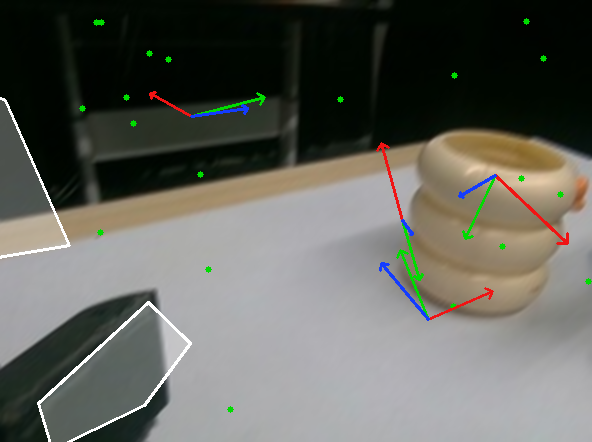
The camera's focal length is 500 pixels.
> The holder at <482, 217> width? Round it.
10 cm
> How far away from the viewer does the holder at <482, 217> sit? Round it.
30 cm
